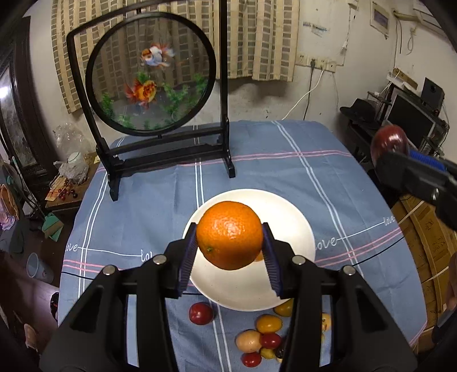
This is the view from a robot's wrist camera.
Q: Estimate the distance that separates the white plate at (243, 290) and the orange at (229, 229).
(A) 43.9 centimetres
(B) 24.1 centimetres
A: B
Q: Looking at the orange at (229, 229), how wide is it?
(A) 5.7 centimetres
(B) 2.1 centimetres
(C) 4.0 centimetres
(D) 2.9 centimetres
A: C
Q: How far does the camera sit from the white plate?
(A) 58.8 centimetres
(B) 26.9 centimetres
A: B
